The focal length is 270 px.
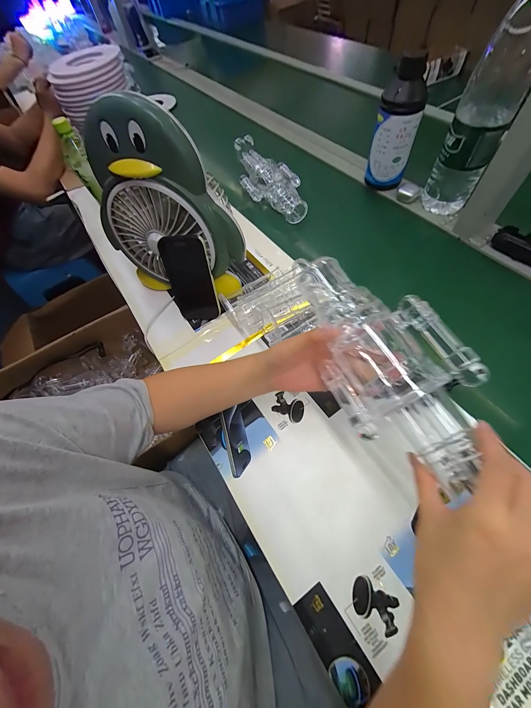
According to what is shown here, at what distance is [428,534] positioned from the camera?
0.683ft

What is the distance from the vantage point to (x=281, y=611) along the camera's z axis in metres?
0.420

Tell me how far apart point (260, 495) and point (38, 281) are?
4.310 feet

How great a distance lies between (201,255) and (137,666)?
470 mm

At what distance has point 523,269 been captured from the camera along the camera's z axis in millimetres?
505

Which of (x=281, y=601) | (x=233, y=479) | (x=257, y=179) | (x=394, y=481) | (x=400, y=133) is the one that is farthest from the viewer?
(x=257, y=179)

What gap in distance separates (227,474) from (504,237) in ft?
2.214

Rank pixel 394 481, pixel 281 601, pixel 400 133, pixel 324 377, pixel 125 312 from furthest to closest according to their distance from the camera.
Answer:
pixel 125 312
pixel 400 133
pixel 281 601
pixel 394 481
pixel 324 377

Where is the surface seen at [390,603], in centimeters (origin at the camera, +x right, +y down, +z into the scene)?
(14.0, 28.0, 30.0)

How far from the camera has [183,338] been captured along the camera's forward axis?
19.75 inches

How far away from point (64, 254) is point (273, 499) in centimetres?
125.3

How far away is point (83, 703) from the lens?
0.171m

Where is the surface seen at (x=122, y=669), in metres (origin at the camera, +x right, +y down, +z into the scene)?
(-0.105, 0.232, 0.196)

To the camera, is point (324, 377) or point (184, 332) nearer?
point (324, 377)

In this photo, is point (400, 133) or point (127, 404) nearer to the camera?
point (127, 404)

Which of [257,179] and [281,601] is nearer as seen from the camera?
[281,601]

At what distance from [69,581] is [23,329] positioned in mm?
1226

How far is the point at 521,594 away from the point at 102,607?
11.77 inches

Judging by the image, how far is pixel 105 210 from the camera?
0.437m

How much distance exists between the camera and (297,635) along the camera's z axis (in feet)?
1.322

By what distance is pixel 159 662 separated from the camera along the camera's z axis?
0.208 metres

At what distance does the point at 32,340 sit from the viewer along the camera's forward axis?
110.2cm

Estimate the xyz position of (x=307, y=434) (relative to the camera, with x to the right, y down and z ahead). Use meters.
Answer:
(0.061, 0.118, 0.391)
